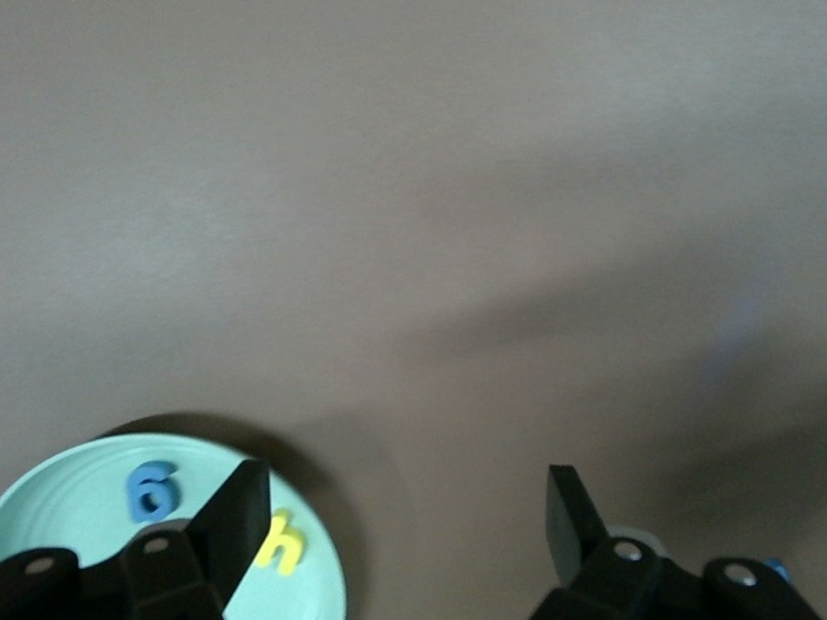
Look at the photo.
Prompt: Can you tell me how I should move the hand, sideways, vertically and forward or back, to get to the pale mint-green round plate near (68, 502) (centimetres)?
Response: 20.0 centimetres left, 6.8 centimetres down, 13.1 centimetres forward

